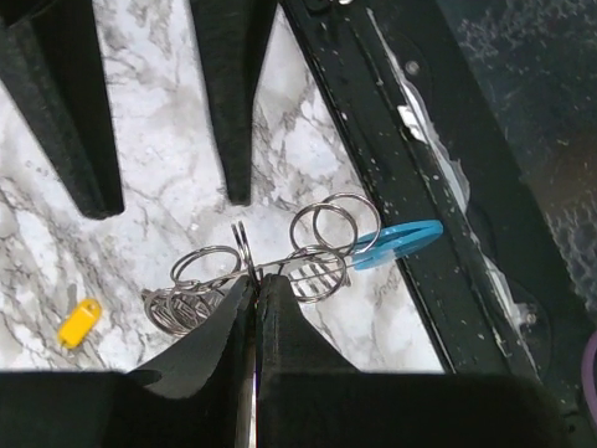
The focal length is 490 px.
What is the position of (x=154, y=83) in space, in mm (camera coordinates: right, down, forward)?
(-133, -129, 445)

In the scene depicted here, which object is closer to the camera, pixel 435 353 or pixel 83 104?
pixel 83 104

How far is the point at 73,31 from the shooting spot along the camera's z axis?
0.11 m

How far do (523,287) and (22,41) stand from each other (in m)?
0.42

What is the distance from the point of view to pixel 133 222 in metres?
0.44

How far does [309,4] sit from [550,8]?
21.7 cm

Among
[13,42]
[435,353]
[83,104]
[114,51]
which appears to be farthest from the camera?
[114,51]

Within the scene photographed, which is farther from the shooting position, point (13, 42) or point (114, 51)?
point (114, 51)

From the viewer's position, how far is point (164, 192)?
43.7 cm

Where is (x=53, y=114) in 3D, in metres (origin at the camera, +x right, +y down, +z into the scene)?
(-0.051, -0.023, 0.100)

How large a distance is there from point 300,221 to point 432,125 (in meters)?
0.14

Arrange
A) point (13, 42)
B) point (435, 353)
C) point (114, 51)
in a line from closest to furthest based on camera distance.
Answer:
point (13, 42), point (435, 353), point (114, 51)

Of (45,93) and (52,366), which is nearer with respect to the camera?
(45,93)

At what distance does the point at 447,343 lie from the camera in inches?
16.60

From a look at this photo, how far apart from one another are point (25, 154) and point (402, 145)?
34.7 centimetres

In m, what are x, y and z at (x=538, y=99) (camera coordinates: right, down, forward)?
(0.212, -0.110, 0.435)

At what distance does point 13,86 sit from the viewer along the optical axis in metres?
0.10

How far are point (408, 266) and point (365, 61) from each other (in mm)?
188

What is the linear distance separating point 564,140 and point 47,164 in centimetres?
46.6

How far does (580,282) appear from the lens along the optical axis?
0.42 meters

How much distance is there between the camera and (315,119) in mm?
439

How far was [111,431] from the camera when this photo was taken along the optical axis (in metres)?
0.03

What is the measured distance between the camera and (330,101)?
0.44m
